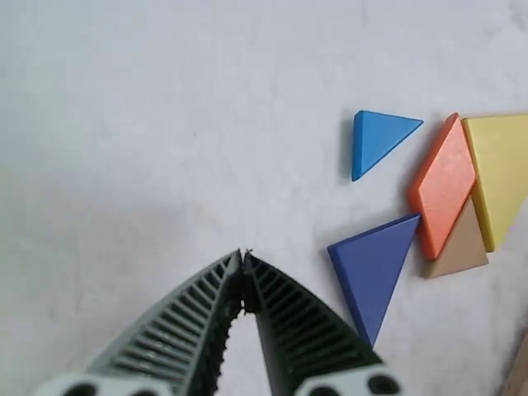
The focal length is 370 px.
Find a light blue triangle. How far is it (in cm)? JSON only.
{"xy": [379, 140], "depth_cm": 17.4}
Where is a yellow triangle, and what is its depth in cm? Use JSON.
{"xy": [499, 173], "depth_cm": 18.3}
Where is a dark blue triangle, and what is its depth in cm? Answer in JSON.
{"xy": [375, 267], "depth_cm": 16.4}
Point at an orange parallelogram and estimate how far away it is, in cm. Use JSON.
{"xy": [445, 186], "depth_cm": 17.7}
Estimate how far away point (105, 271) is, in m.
0.151
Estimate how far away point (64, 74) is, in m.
0.160
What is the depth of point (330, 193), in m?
0.175
